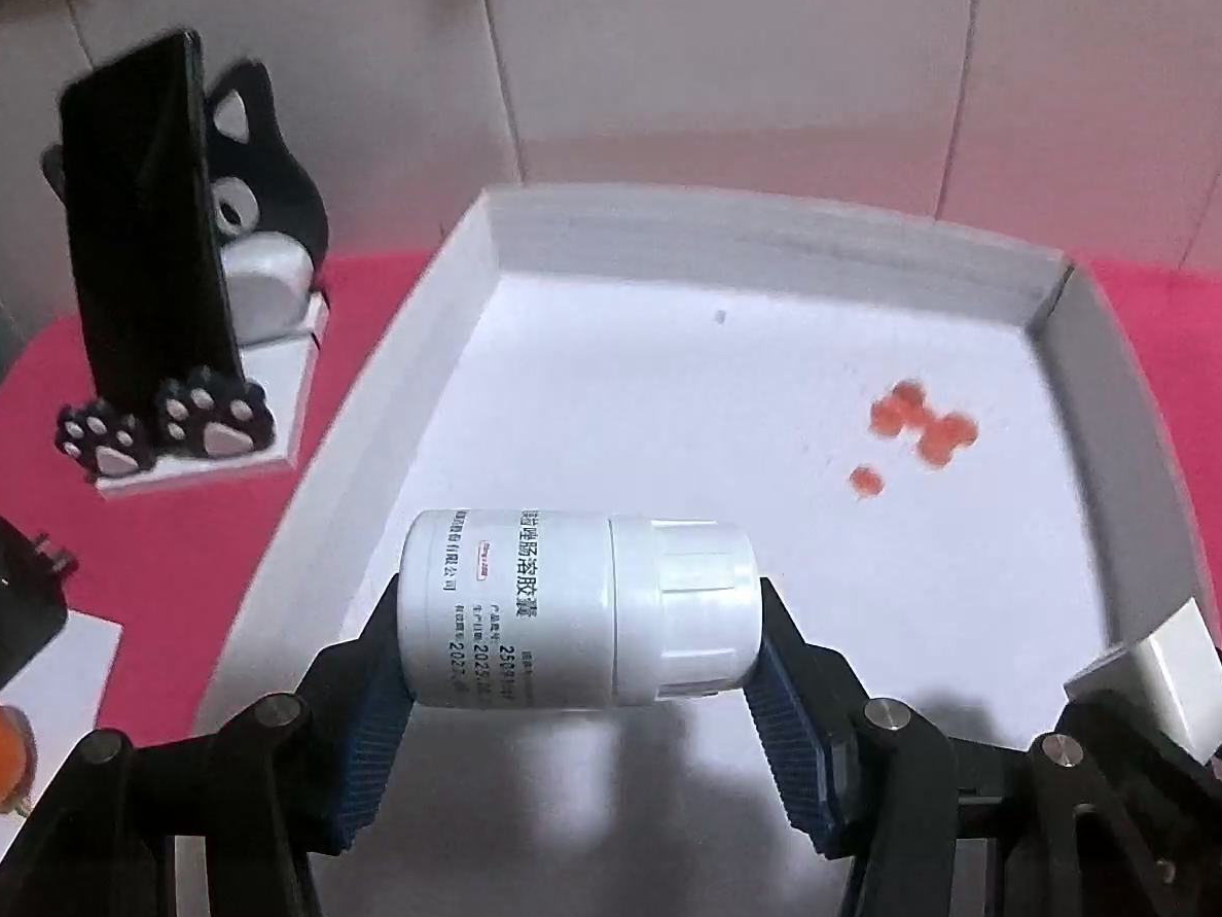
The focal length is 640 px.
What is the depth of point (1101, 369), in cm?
17.3
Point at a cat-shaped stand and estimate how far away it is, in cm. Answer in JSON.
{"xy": [272, 285], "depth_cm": 23.0}
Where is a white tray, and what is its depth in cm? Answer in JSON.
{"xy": [752, 231], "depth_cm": 22.9}
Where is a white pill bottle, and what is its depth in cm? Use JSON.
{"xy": [577, 606], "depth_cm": 9.3}
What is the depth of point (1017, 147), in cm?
21.7
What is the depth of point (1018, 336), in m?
0.218
